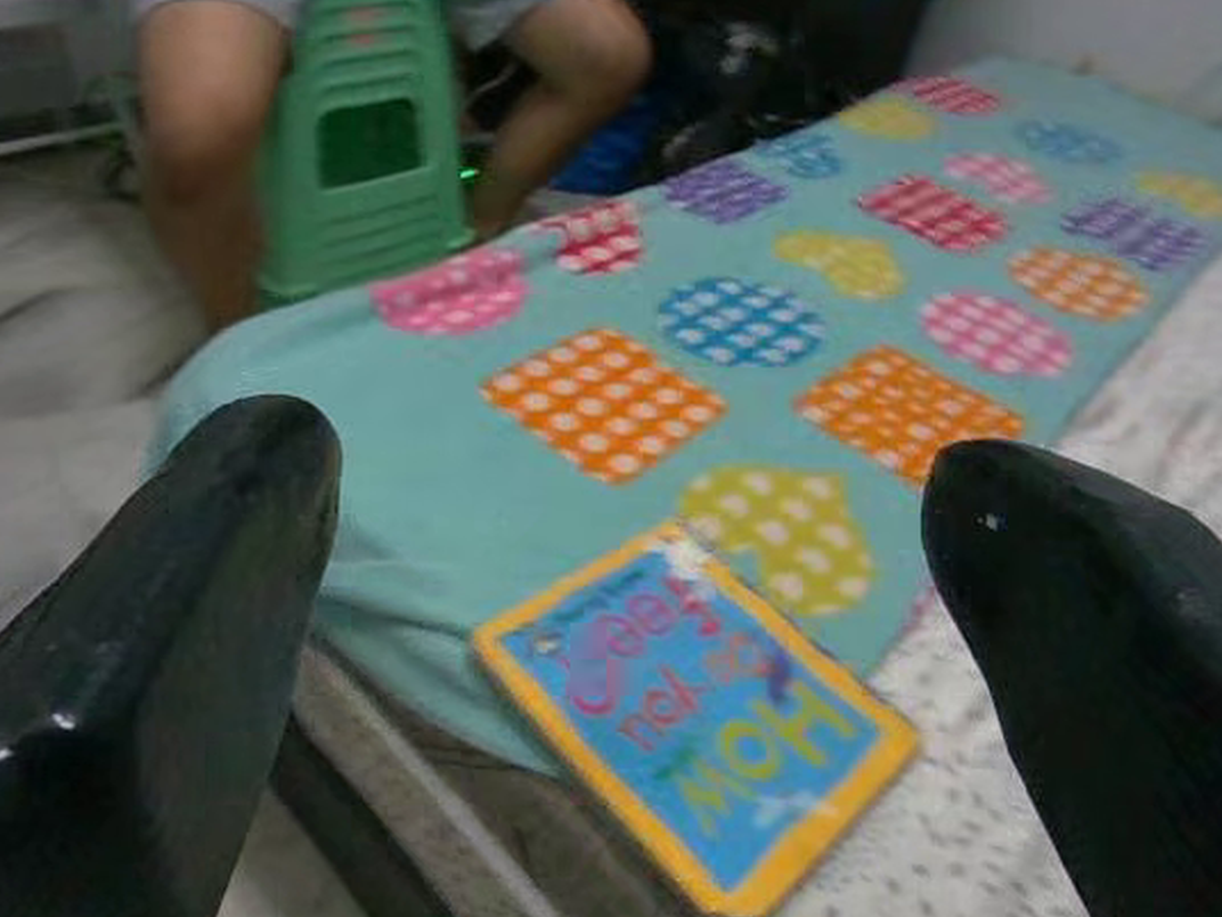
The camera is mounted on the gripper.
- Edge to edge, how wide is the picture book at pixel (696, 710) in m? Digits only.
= 0.184
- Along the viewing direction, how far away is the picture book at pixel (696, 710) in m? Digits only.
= 0.469
